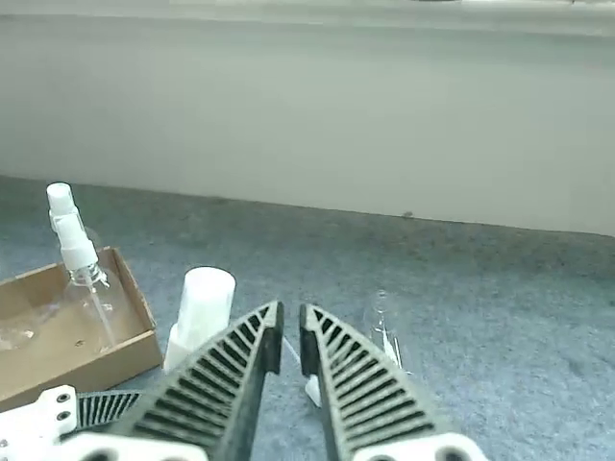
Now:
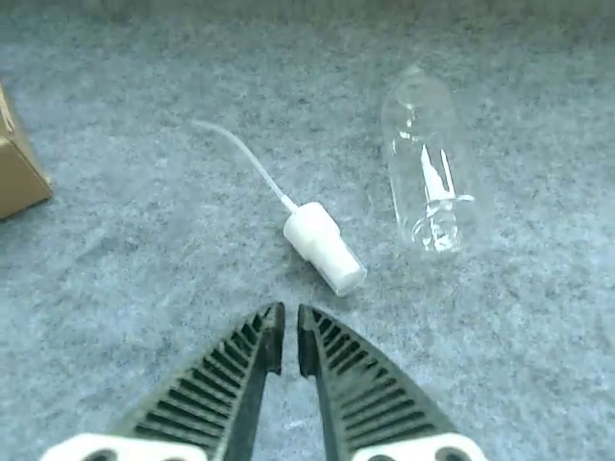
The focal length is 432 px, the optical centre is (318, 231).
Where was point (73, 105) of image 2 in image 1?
[172, 303]
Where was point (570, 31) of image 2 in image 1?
[482, 262]
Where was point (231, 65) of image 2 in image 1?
[270, 279]
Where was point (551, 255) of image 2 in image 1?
[464, 407]
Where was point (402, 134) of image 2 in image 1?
[376, 329]
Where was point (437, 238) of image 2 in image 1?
hidden
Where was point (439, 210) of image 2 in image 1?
hidden
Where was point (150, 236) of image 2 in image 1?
hidden
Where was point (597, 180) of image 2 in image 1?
[494, 360]
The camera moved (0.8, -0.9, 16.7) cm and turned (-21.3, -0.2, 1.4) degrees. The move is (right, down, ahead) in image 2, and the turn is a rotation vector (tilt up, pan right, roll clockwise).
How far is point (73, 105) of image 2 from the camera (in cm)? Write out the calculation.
Match in image 1: (172, 303)
Lens distortion: small
Corrected for the turn = (172, 303) rotated by (21.3, 0.2, -1.4) degrees = (173, 144)
Parallax in x = 173 − 73 = 100 px
Pixels from centre = 173 − 318 = -145 px
Depth = (focal length × move right − pixels from centre × move ahead) / parallax = (432 × 0.8 − (-145) × 16.7) / 100 = (345.6 − (-2421.5)) / 100 = 2767.1 / 100 = 27.7 cm
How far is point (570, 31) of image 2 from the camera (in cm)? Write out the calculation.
Match in image 1: (482, 262)
Lens distortion: small
Corrected for the turn = (482, 262) rotated by (21.3, 0.2, -1.4) degrees = (490, 93)
Parallax in x = 490 − 570 = -80 px
Pixels from centre = 490 − 318 = 172 px
Depth = (focal length × move right − pixels from centre × move ahead) / parallax = (432 × 0.8 − 172 × 16.7) / (-80) = (345.6 − 2872.4) / (-80) = -2526.8 / (-80) = 31.6 cm
